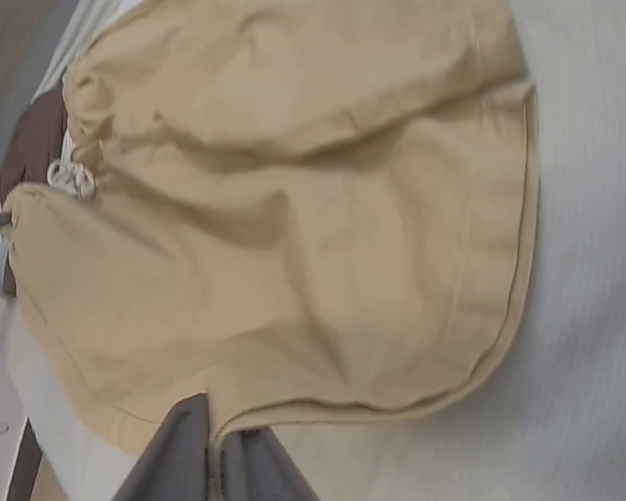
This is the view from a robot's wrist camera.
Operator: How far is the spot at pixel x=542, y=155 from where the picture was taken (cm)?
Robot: 15.6cm
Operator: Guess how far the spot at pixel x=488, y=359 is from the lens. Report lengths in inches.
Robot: 5.5in
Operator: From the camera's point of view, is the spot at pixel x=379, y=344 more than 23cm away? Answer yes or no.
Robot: no
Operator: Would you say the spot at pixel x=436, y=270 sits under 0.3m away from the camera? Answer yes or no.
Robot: yes
